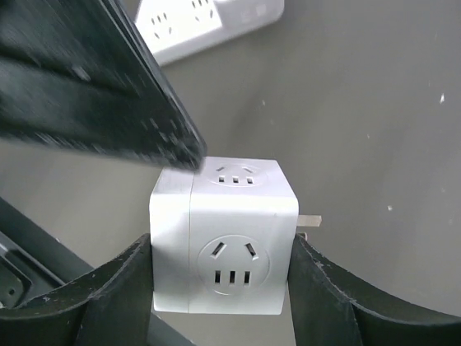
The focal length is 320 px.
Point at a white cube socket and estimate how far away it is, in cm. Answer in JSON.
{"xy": [224, 220], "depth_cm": 12.5}
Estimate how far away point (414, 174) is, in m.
0.27
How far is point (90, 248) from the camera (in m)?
0.32
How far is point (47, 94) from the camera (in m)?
0.10
